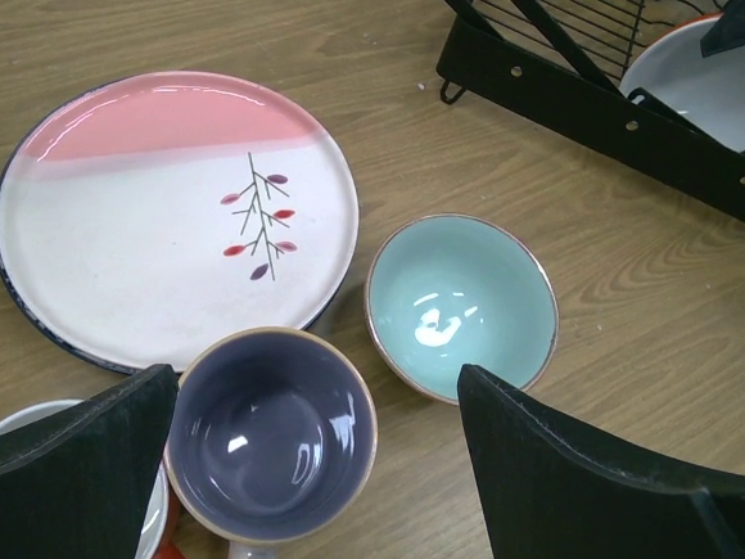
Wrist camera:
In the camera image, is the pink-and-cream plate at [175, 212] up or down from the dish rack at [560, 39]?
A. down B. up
A
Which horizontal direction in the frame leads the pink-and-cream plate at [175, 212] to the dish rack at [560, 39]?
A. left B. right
B
